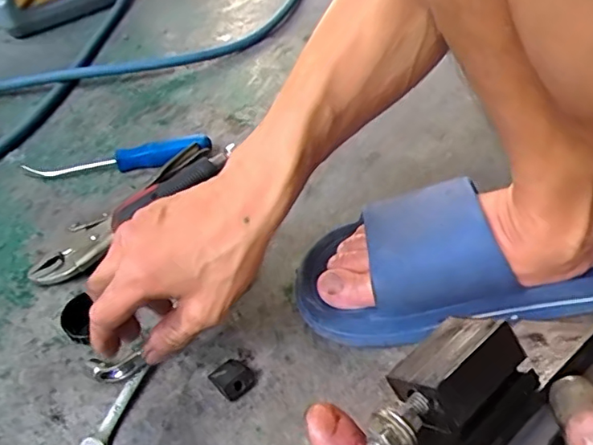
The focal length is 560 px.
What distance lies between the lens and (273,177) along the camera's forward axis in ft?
1.099

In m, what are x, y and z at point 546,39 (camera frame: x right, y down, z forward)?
(0.097, -0.071, 0.216)

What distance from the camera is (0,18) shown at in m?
0.808

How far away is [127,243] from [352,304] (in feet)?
0.597

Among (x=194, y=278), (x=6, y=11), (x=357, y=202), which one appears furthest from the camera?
(x=6, y=11)

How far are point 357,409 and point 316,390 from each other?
3.3 cm

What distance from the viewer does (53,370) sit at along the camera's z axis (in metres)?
0.424

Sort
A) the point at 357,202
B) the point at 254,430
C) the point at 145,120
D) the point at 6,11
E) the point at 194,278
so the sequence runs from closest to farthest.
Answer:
the point at 194,278
the point at 254,430
the point at 357,202
the point at 145,120
the point at 6,11

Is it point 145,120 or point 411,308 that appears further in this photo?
point 145,120

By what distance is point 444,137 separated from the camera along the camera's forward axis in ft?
2.019

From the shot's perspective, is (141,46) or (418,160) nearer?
(418,160)

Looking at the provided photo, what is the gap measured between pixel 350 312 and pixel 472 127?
303 millimetres

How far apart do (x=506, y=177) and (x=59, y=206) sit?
0.442 metres

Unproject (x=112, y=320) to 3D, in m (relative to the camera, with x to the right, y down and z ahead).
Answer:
(-0.110, 0.059, 0.331)

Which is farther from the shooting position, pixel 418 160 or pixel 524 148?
pixel 418 160

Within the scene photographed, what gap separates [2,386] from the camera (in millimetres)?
417

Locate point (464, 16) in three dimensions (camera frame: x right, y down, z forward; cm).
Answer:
(7.5, -9.2, 24.9)

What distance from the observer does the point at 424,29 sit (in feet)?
1.173

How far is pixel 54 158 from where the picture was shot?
23.99 inches

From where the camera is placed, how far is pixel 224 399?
401 mm

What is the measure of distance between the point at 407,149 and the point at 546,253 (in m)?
0.240

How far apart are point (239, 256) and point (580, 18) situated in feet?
0.690

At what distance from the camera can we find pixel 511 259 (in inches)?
15.73
